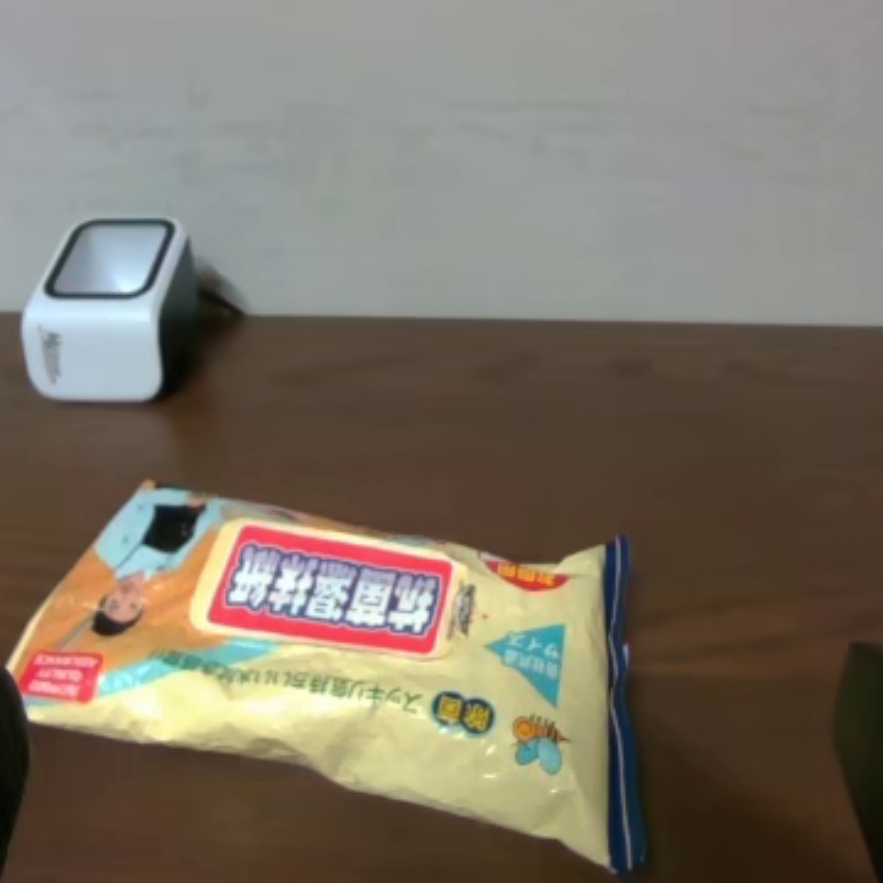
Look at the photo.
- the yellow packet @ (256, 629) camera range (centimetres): 27.1
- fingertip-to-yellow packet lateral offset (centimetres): left 5.3
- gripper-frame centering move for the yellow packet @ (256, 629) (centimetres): left 5.3, then down 10.1
